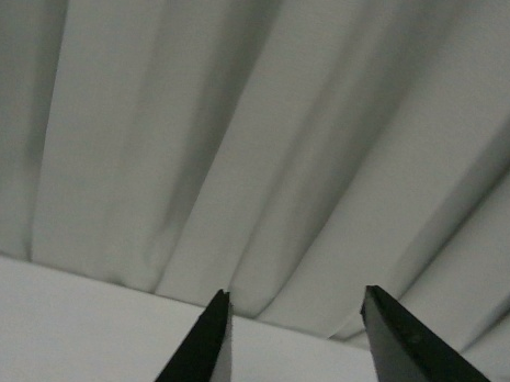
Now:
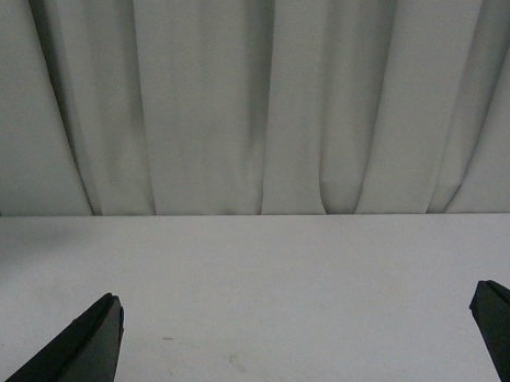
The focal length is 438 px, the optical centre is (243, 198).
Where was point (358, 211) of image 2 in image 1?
[260, 319]
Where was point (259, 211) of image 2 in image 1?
[152, 290]
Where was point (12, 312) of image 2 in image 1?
out of view
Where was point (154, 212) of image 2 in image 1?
[28, 257]
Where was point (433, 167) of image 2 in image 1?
[352, 306]
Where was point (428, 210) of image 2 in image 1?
[332, 336]
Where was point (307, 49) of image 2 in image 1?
[260, 161]
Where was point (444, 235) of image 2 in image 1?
[339, 374]
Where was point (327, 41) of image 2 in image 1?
[286, 157]
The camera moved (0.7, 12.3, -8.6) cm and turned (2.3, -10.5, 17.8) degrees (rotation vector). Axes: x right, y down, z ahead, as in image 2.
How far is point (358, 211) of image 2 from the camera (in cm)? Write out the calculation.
Match in image 1: (260, 319)
Lens distortion: small
With the camera's turn undone = (260, 319) rotated by (-2.3, 10.5, -17.8) degrees = (382, 318)
Parallax in y = 318 - 211 = 107 px
Pixels from centre = 318 - 198 = 120 px
Depth = (focal length × move down - pixels from centre × move ahead) / parallax = (438 × 12.3 - 120 × (-8.6)) / 107 = (5387.4 - (-1032)) / 107 = 6419.4 / 107 = 60.0 cm
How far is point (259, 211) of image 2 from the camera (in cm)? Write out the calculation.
Match in image 1: (152, 290)
Lens distortion: small
With the camera's turn undone = (152, 290) rotated by (-2.3, 10.5, -17.8) degrees = (267, 318)
Parallax in y = 318 - 211 = 107 px
Pixels from centre = 318 - 198 = 120 px
Depth = (focal length × move down - pixels from centre × move ahead) / parallax = (438 × 12.3 - 120 × (-8.6)) / 107 = (5387.4 - (-1032)) / 107 = 6419.4 / 107 = 60.0 cm
